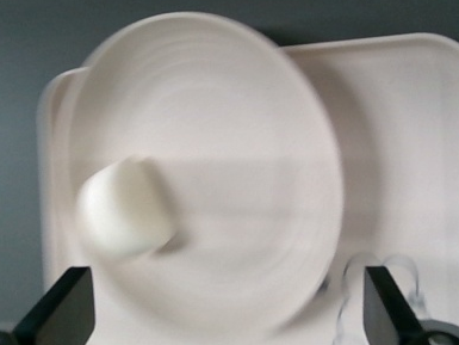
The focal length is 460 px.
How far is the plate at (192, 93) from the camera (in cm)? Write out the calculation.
Physical size ≈ 20.0 cm
Edge pixels: (201, 14), (201, 330)
Size in pixels = 330 − 14 = 316 px
Distance = focal length × physical size ÷ size in pixels = 460 × 20.0 ÷ 316 = 29.1 cm
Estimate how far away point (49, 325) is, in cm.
12.1
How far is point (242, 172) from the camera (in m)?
0.289
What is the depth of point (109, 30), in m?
0.331
